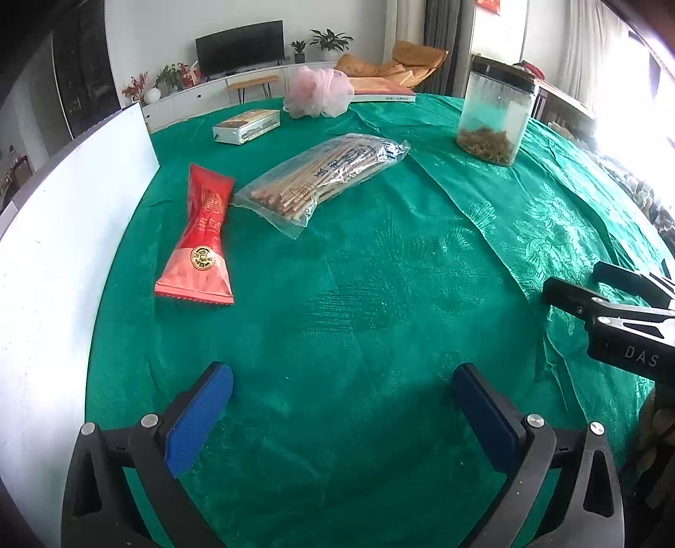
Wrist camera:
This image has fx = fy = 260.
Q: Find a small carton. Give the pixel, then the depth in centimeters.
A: 247,127, 25 cm
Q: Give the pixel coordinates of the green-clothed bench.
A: 380,295
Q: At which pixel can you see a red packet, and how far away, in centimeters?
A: 203,236, 13 cm
